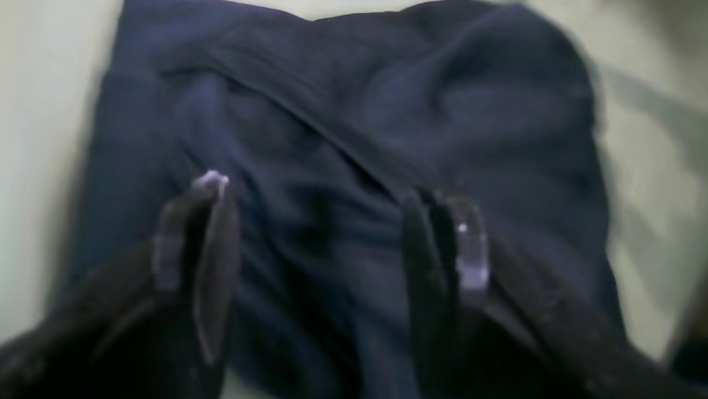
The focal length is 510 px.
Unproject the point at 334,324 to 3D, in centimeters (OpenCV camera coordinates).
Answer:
(-0.8, 4.9, 19.7)

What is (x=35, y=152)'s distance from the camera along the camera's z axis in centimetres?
18.7

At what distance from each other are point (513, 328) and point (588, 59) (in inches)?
11.05

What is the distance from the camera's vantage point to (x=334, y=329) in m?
0.197

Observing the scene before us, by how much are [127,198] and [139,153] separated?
18mm

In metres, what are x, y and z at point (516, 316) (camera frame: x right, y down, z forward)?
(0.024, 0.017, 0.075)

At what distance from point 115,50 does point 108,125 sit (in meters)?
0.034

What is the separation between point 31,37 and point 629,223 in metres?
0.302

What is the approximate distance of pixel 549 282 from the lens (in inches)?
3.09

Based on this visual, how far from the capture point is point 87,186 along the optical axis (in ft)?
0.619

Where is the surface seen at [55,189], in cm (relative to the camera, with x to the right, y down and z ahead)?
(-11.1, -0.4, 18.6)

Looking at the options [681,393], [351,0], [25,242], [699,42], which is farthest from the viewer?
[699,42]

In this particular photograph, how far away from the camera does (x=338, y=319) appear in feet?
0.646

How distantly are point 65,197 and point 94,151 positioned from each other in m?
0.021

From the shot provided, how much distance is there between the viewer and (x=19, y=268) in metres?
0.174

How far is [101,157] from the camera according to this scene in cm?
19.2

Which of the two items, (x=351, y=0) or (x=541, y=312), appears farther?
(x=351, y=0)

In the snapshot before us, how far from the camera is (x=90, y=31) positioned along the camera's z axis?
20.7cm

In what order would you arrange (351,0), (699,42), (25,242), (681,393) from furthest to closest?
(699,42) → (351,0) → (25,242) → (681,393)

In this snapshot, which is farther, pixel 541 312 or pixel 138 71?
pixel 138 71

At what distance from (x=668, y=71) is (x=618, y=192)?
98mm

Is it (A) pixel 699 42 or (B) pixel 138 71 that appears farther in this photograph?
(A) pixel 699 42

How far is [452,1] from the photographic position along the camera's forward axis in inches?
10.87
